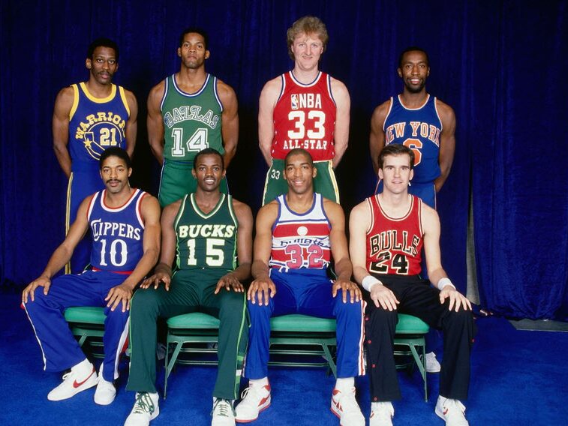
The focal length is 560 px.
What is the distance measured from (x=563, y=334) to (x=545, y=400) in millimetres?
1220

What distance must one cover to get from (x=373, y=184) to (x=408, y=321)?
5.55ft

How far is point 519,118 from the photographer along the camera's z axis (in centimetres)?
407

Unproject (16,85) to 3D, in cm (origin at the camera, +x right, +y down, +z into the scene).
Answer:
(-219, -104, 454)

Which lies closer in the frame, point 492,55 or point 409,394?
point 409,394

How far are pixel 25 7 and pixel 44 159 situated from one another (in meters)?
1.22

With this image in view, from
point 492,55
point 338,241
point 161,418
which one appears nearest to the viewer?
point 161,418

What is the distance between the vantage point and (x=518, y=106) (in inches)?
160

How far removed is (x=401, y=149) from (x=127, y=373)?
186 cm

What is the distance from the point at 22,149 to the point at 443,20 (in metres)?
3.47

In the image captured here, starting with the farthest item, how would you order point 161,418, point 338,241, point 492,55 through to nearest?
point 492,55 > point 338,241 > point 161,418

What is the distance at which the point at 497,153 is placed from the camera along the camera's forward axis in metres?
4.09

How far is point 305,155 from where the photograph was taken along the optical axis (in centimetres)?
298

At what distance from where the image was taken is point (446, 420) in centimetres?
248

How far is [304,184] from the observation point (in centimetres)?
295

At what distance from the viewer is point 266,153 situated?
3.49m

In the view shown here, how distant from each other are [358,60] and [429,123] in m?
0.95

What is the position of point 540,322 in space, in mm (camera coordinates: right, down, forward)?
(1856, 795, 4083)

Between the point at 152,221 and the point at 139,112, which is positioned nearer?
the point at 152,221

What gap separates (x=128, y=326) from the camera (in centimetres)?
266

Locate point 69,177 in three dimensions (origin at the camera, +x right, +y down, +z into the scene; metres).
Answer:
(-1.36, -0.23, 3.52)

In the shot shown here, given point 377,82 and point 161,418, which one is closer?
point 161,418

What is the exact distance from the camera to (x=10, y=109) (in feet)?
15.0
